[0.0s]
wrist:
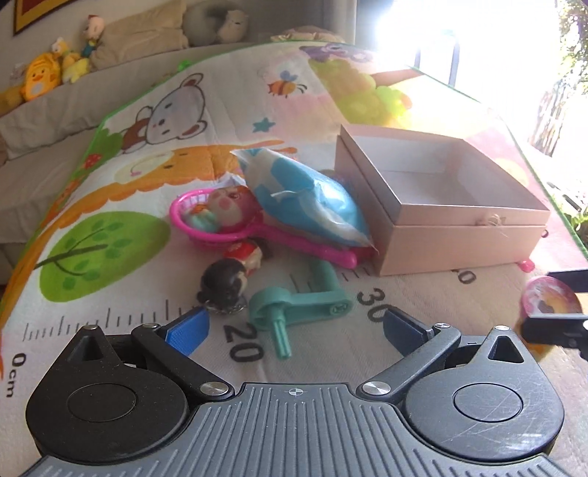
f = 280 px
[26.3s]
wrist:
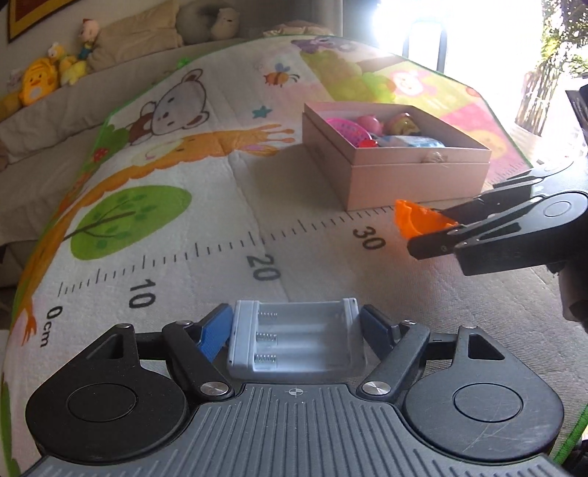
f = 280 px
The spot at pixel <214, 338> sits 11 cm from the camera.
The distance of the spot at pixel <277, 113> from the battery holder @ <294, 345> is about 54 cm.
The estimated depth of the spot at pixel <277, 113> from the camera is 55 cm.
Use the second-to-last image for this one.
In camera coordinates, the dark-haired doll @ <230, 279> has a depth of 18 cm.
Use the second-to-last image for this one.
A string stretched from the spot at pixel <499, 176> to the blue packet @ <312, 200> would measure 27 cm.
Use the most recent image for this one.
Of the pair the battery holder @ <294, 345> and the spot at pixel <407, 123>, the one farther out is the spot at pixel <407, 123>.
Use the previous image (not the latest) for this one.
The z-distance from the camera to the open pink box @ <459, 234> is 20 cm.
